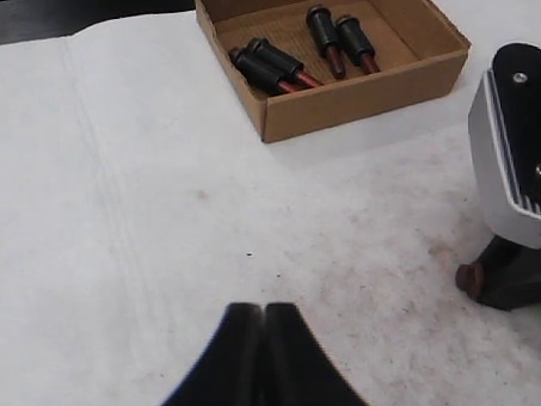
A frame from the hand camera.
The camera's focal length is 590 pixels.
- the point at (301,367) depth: 9 cm
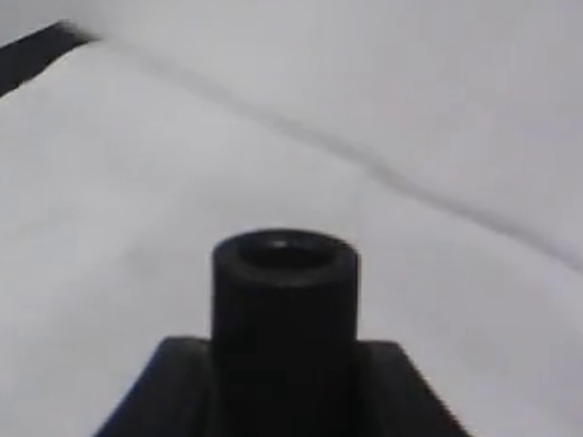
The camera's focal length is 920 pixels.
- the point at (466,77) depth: 61 cm
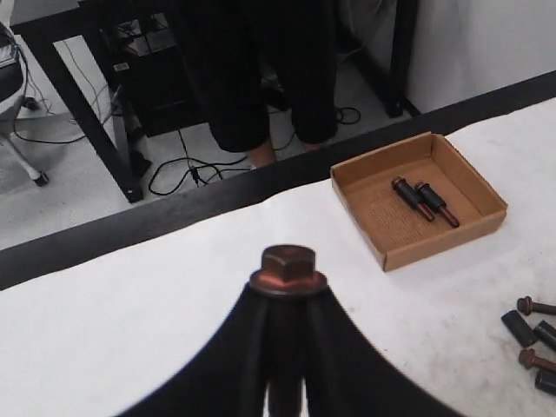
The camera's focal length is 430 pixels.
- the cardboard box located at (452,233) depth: 48 cm
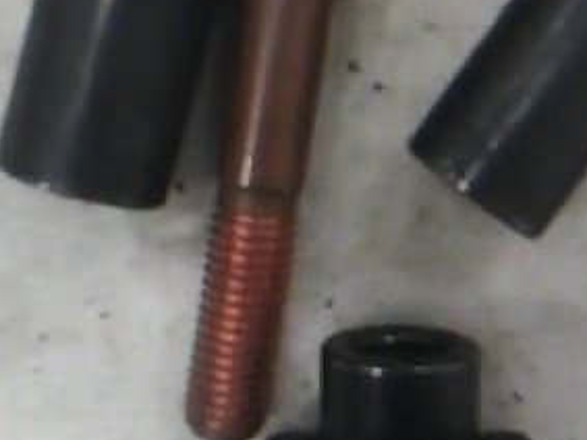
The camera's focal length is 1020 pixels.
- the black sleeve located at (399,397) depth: 10 cm
